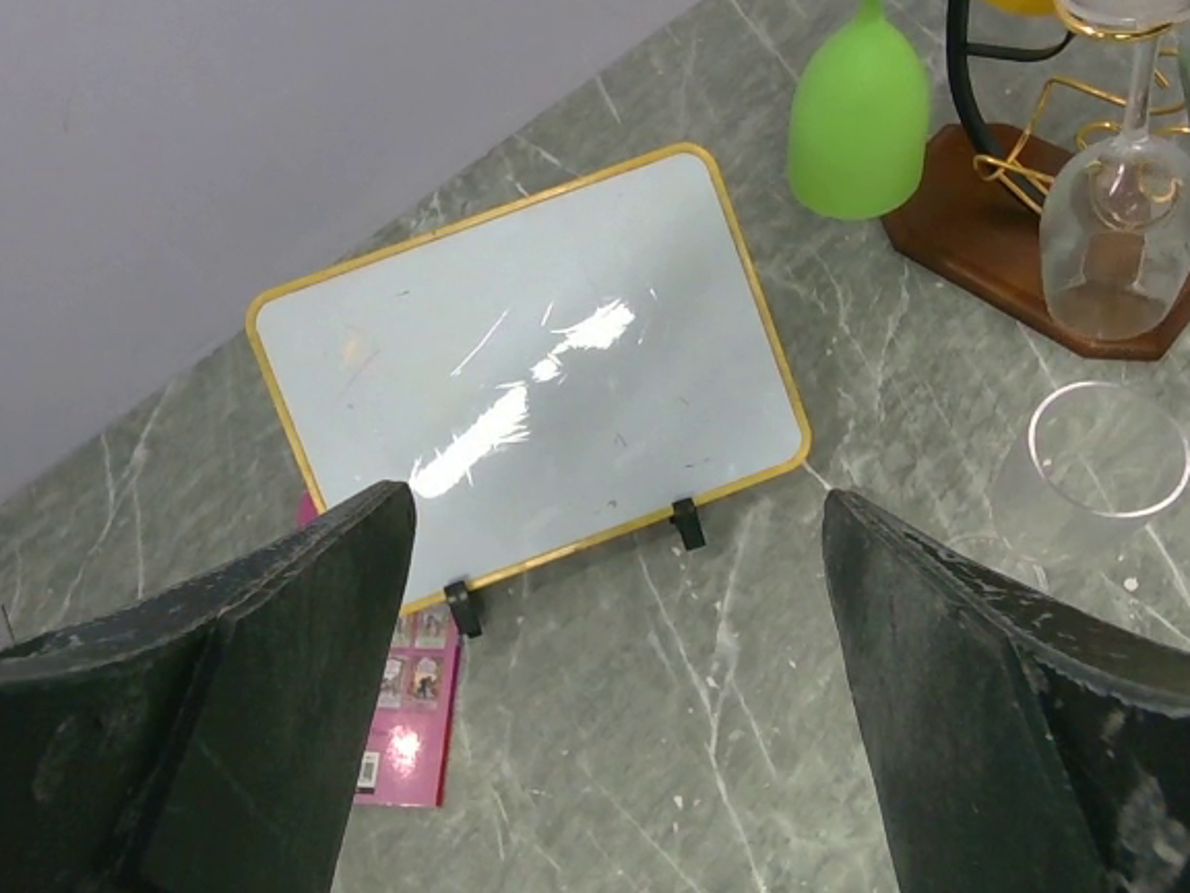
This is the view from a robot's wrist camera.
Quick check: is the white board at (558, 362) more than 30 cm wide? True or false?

False.

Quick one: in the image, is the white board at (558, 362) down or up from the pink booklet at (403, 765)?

Up.

